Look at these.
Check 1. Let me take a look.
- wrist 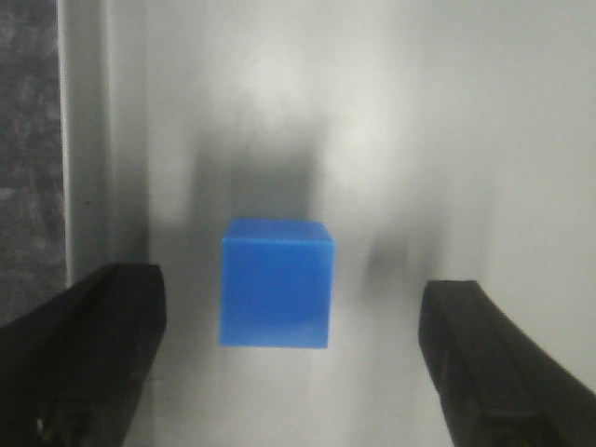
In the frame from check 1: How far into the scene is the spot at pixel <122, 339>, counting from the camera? Around 0.087m
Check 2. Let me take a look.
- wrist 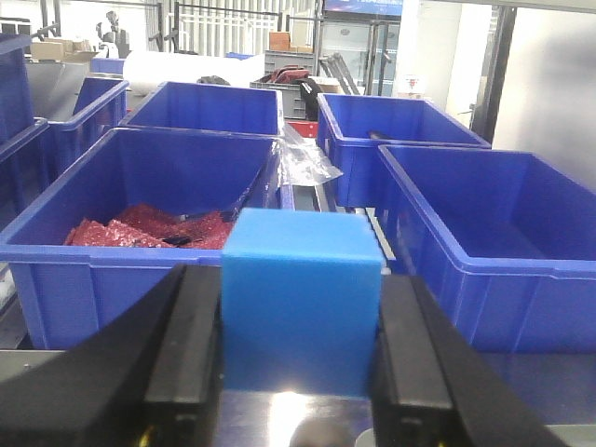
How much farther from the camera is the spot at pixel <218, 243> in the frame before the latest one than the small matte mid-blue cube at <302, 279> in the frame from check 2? 0.076m
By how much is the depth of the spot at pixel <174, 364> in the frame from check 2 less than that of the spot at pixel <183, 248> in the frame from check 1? 0.086m
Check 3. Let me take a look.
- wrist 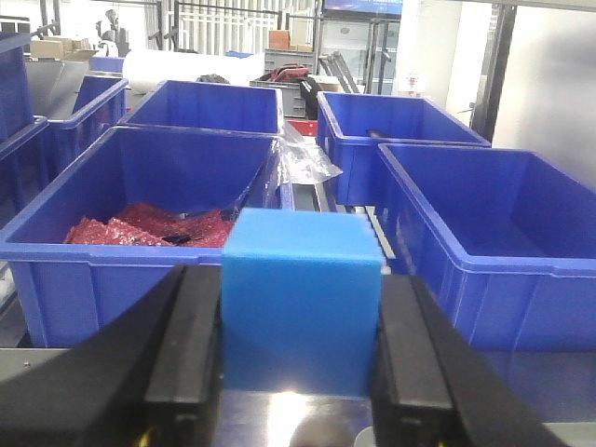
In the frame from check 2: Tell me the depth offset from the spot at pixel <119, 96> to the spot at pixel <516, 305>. Around -0.600m
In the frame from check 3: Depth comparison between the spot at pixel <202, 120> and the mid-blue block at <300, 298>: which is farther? The spot at pixel <202, 120>
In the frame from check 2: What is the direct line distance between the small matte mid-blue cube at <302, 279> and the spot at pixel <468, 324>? Around 0.581m
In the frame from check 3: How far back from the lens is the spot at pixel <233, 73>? Around 2.757m
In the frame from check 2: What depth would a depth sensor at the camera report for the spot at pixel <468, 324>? Around 0.605m
